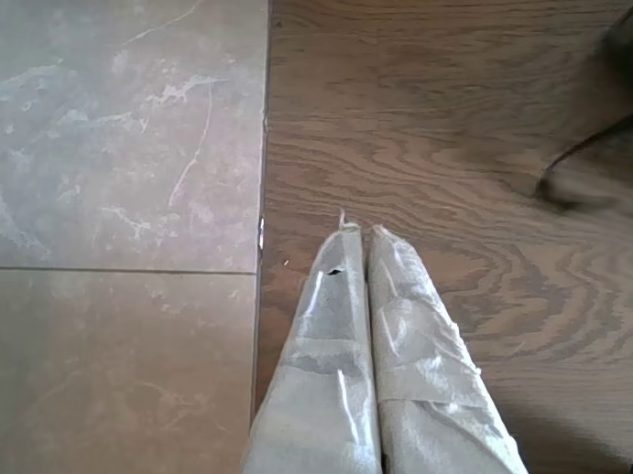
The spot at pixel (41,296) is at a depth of twenty-six inches.
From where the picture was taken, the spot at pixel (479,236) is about twenty-six inches away.
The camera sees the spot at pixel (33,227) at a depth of twenty-six inches.
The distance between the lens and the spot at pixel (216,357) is twenty-five inches.
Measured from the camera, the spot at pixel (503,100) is twenty-eight inches away.
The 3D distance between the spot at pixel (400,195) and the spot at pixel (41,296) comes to sixteen inches.
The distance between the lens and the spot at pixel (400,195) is twenty-seven inches.
